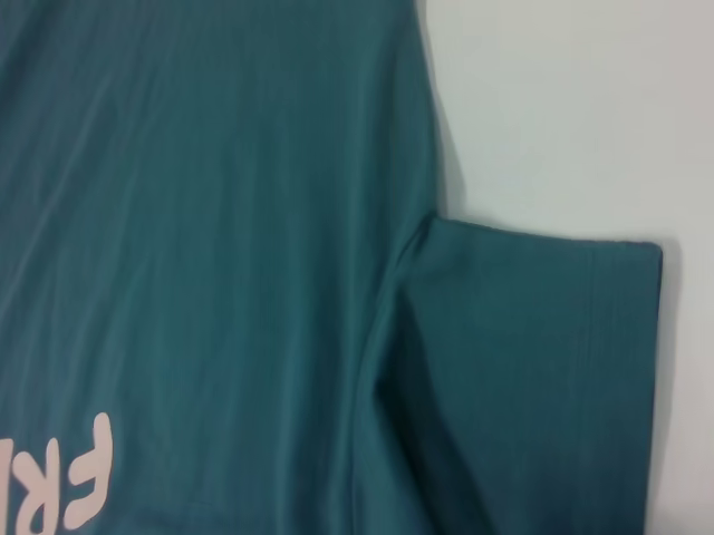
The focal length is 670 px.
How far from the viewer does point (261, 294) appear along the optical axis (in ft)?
0.958

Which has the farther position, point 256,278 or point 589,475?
point 256,278

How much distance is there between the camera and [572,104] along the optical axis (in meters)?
0.246

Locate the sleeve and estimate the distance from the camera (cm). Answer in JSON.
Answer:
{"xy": [536, 369], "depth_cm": 22.0}

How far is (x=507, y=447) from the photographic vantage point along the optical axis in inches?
8.64

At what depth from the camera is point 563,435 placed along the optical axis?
211 mm

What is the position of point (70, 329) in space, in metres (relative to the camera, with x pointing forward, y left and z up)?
(0.353, 0.152, -0.031)

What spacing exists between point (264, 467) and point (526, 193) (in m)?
0.144

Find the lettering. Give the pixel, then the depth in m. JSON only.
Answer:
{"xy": [103, 459], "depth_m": 0.311}

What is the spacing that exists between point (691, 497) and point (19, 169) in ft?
1.345

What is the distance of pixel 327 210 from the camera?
0.288 metres

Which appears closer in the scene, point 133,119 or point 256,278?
point 256,278

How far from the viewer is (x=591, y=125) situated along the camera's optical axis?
24.0cm

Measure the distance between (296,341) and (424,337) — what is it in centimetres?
5.8

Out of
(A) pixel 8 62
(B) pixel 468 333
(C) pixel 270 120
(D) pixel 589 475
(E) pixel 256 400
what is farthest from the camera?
(A) pixel 8 62

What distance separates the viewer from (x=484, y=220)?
0.820ft

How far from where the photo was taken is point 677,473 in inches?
7.62

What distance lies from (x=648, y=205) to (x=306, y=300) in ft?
0.439

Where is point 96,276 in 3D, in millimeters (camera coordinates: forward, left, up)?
(356, 140, -4)
